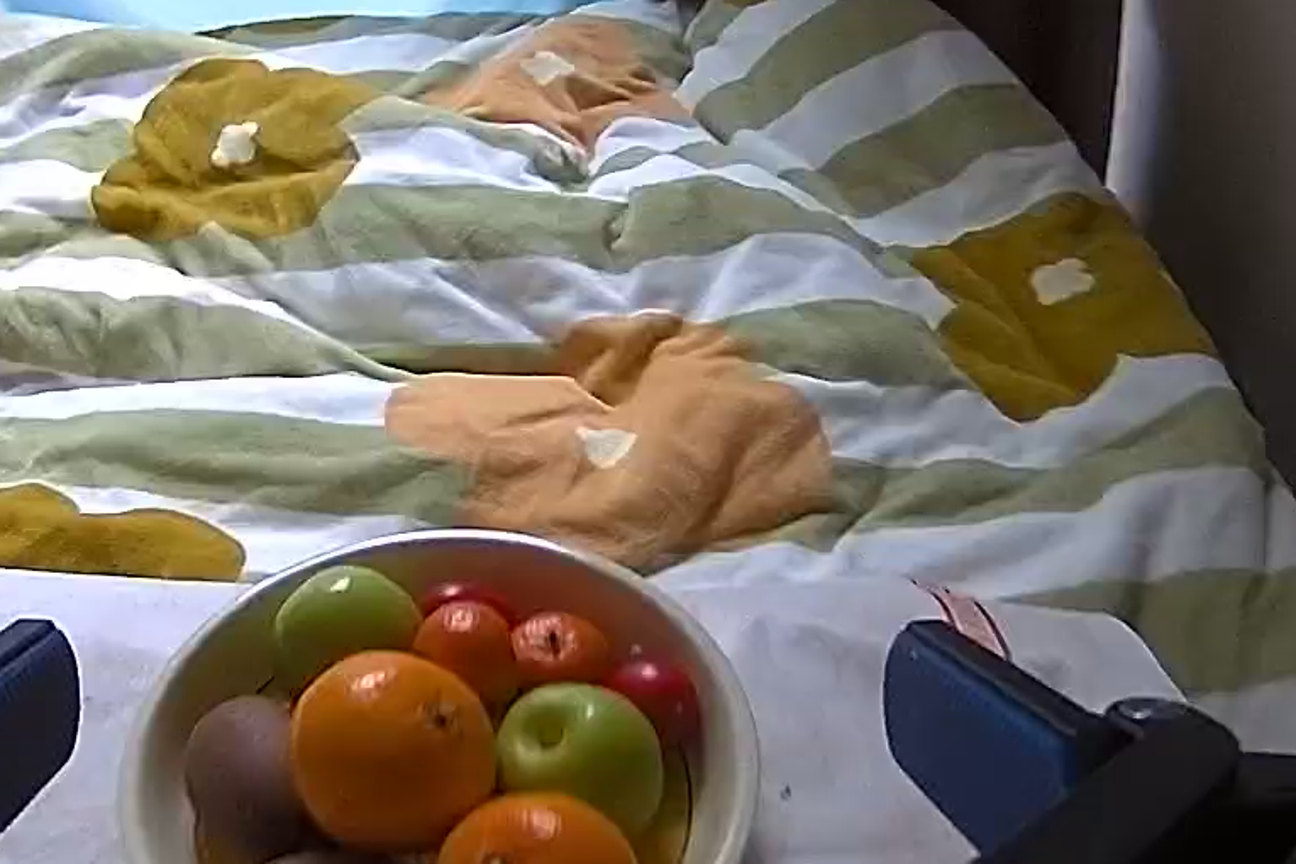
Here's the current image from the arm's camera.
The tangerine at (390, 732) is roughly 59 mm across.
Looking through the camera, the tangerine at (390, 732) is about 342 mm away.
